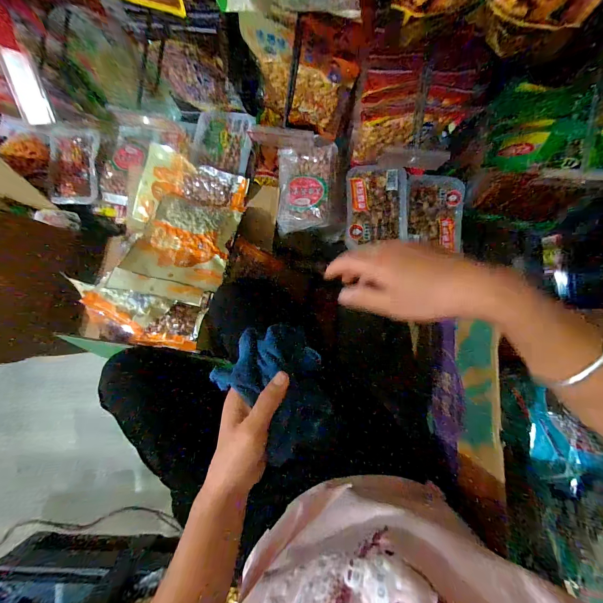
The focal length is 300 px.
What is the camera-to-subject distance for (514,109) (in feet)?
1.394

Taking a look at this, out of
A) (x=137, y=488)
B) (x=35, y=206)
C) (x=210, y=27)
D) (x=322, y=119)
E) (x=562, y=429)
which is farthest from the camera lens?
(x=137, y=488)

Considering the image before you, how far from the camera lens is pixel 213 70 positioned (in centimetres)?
50.7

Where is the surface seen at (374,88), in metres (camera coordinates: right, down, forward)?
(0.105, -0.307, 0.428)

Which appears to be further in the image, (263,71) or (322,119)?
(322,119)

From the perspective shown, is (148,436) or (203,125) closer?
(148,436)

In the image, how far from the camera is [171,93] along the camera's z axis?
0.596 metres

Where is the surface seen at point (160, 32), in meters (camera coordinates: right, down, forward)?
(-0.212, -0.404, 0.446)

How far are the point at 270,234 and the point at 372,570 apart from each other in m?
0.514

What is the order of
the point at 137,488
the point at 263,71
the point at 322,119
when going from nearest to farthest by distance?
the point at 263,71 < the point at 322,119 < the point at 137,488

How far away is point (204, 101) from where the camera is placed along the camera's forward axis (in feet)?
1.953

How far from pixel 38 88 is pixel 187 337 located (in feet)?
1.358

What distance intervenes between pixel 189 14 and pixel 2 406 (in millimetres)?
960

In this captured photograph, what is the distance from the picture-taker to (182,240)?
49.3 centimetres

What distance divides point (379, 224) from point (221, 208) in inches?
11.84

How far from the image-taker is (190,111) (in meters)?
0.646

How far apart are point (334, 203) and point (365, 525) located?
19.74 inches

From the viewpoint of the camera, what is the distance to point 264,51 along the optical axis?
458 millimetres

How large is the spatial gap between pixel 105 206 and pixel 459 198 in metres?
0.825

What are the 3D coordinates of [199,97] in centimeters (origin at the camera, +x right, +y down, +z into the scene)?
(-20.2, -40.2, 58.5)

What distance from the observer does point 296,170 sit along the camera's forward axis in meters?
0.586

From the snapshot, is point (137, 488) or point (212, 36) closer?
point (212, 36)

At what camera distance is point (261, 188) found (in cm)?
60.4
